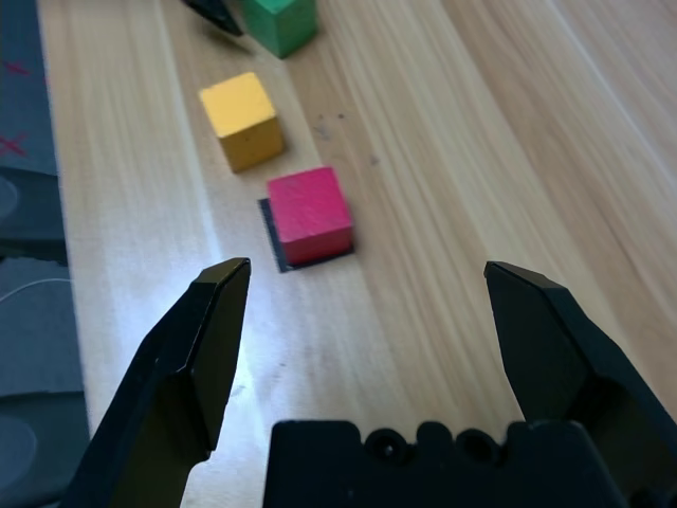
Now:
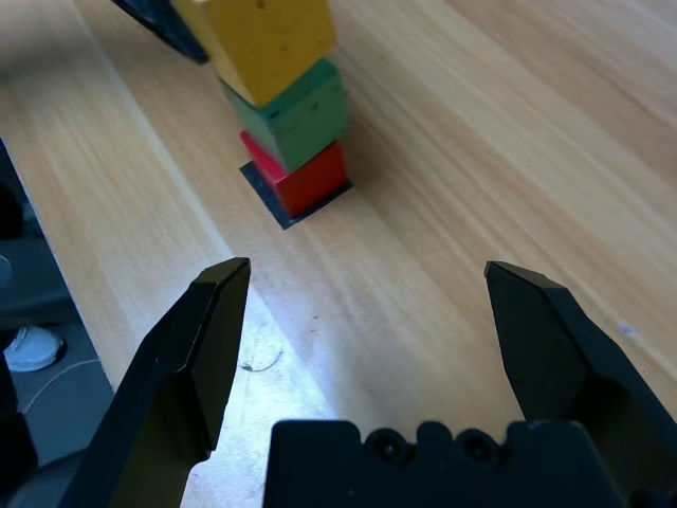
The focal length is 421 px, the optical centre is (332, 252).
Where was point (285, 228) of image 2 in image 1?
[281, 272]
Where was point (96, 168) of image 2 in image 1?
[127, 153]
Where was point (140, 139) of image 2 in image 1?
[175, 138]
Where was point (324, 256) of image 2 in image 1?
[307, 310]
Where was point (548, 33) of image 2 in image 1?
[573, 166]
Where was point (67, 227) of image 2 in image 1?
[84, 201]
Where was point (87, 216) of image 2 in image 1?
[105, 197]
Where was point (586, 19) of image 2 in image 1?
[610, 165]
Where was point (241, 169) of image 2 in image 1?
[259, 202]
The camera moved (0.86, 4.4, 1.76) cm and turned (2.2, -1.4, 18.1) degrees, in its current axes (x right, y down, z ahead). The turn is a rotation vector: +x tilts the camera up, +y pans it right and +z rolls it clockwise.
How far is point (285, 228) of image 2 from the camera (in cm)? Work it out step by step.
Same point in image 1: (281, 272)
Lens distortion: small
Without the rotation = (281, 272) rotated by (-2.2, 1.4, -18.1) degrees = (302, 301)
Shift in y = 301 − 228 = 73 px
Pixels from centre = 301 − 252 = 49 px
Depth = (focal length × move down − pixels from centre × move ahead) ÷ shift = (421 × 4.4 − 49 × 1.76) ÷ 73 = (1852.4 − 86.24) ÷ 73 = 1766.16 ÷ 73 = 24.2 cm
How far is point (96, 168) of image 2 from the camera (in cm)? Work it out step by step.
Same point in image 1: (127, 153)
Lens distortion: small
Without the rotation = (127, 153) rotated by (-2.2, 1.4, -18.1) degrees = (123, 236)
Shift in y = 236 − 168 = 68 px
Pixels from centre = 236 − 252 = -16 px
Depth = (focal length × move down − pixels from centre × move ahead) ÷ shift = (421 × 4.4 − (-16) × 1.76) ÷ 68 = (1852.4 − (-28.16)) ÷ 68 = 1880.56 ÷ 68 = 27.7 cm
